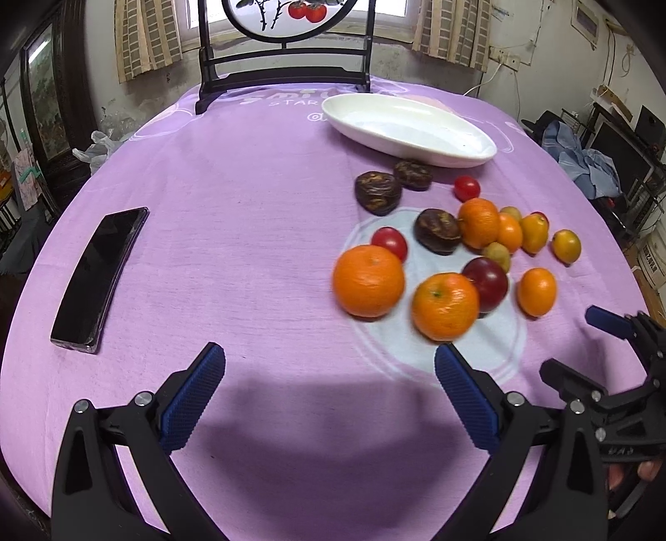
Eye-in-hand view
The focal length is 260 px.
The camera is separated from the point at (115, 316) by 150 mm.
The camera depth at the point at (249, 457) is 110 mm.
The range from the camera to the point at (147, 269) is 177 mm.
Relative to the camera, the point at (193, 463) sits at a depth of 103 mm.
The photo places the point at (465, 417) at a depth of 75 mm.
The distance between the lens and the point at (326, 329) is 158 mm.
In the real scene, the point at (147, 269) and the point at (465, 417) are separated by 236 mm, point to point.
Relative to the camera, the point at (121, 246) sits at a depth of 184 mm.
